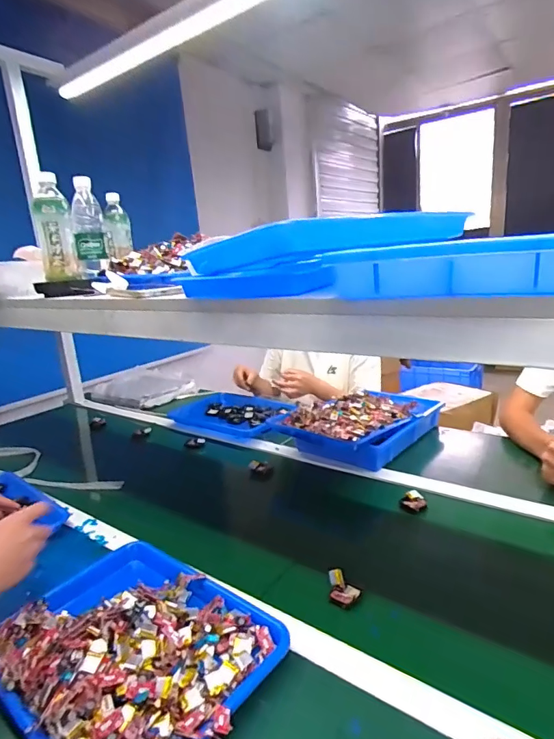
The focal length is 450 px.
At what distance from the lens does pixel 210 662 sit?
50.8 centimetres

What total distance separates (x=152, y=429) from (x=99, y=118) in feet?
3.277

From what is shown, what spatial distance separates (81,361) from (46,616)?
1.096 metres

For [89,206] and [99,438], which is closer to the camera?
[89,206]

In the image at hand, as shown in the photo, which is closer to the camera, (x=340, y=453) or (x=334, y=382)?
(x=340, y=453)

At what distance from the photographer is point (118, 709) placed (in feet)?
1.451

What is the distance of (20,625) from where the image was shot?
55.5cm

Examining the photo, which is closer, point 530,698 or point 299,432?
point 530,698

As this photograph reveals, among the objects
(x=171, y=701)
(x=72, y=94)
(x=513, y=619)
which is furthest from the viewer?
(x=72, y=94)

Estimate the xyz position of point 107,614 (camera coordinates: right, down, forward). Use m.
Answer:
(-0.196, 0.283, 0.520)

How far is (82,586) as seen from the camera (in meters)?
0.639

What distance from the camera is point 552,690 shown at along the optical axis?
1.543 ft

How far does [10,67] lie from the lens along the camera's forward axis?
1.241 m

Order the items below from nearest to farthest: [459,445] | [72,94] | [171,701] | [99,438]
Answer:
[171,701], [459,445], [72,94], [99,438]

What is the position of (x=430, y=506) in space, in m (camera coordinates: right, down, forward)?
(0.271, 0.242, 0.793)

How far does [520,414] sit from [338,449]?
451 millimetres

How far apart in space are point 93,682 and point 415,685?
1.113 feet

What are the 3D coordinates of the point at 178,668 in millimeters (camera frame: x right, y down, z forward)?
(-108, 328, 493)

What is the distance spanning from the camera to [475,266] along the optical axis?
34.7 centimetres

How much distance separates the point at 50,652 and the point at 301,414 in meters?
0.633

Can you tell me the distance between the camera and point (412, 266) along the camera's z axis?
367 millimetres

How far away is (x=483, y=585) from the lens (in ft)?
2.408

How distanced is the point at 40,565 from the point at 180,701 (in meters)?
0.379
